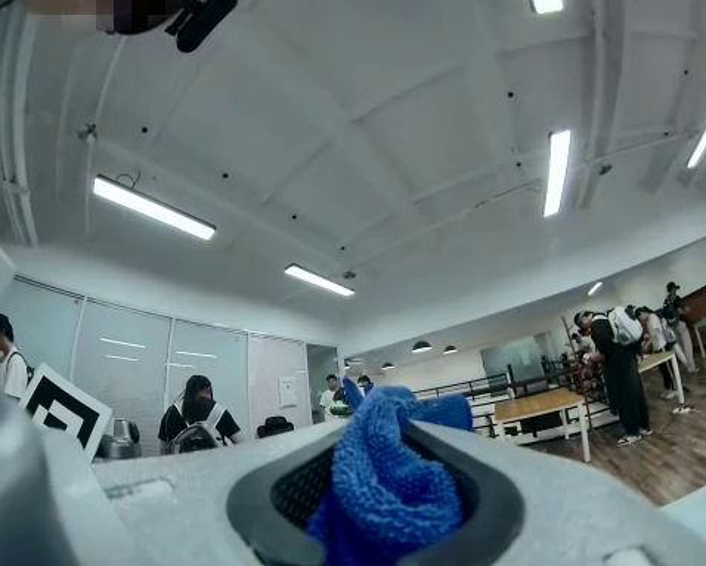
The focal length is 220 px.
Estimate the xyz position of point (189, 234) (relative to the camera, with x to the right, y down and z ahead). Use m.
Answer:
(-2.324, -0.729, 2.883)

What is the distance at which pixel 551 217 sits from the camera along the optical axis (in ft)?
9.607

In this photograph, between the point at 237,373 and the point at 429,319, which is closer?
the point at 237,373

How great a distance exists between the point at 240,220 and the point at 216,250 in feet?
2.309

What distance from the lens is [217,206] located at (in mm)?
2720

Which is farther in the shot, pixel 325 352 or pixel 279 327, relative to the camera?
pixel 325 352

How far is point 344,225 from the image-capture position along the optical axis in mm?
3404

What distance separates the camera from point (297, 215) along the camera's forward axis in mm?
3129

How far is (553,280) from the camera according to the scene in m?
2.702

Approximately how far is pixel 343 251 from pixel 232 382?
105.77 inches

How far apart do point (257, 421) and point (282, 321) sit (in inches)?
64.87

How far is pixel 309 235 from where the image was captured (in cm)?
347.4

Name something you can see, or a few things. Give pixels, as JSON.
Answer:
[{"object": "cloth", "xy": [386, 483]}]

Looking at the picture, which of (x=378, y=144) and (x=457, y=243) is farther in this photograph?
(x=457, y=243)

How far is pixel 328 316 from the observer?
15.194 ft

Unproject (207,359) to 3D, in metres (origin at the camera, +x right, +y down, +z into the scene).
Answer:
(-1.906, 0.938, 2.569)

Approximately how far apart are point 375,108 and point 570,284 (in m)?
3.608

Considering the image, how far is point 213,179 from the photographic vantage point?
2436mm
